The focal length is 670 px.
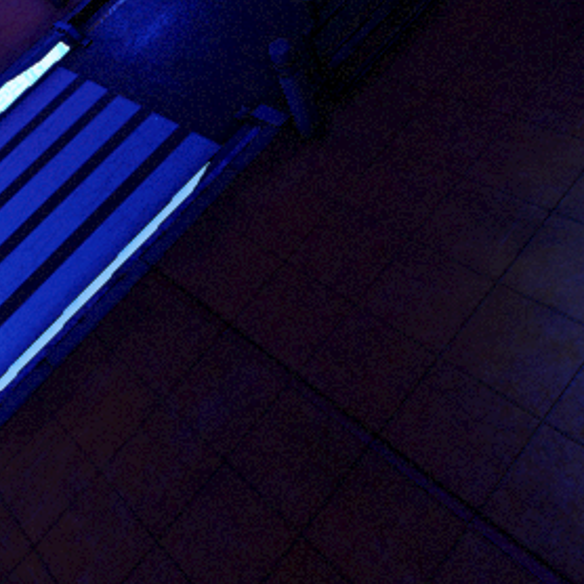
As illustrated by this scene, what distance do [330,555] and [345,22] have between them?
534 cm

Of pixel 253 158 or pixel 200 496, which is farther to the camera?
pixel 253 158

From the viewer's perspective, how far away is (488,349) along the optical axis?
16.4 ft

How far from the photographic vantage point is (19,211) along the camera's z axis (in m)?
7.17

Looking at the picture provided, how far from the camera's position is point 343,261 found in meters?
5.61

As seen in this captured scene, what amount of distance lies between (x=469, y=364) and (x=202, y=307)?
2044 mm

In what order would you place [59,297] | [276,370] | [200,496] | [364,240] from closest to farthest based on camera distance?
[200,496] → [276,370] → [364,240] → [59,297]

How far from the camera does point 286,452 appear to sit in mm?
4963

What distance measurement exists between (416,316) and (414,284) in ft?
0.85

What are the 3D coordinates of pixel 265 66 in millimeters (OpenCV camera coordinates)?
(-294, -2537, 7318)

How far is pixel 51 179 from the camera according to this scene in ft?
24.0

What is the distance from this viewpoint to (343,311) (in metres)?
5.39

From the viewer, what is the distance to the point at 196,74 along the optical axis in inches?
298

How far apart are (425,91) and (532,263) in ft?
6.44

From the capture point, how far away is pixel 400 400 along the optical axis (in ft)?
16.3

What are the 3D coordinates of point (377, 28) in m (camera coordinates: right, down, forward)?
(0.79, -2.53, 6.39)

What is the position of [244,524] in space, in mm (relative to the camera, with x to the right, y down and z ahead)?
(-365, 1488, 4792)

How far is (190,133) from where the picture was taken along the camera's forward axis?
7.09 m

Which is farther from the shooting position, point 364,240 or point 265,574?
point 364,240

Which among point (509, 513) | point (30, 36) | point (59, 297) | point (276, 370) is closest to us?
point (509, 513)

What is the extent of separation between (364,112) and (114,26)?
14.0ft

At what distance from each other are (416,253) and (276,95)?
2.58 m

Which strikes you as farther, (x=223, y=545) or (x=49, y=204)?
(x=49, y=204)
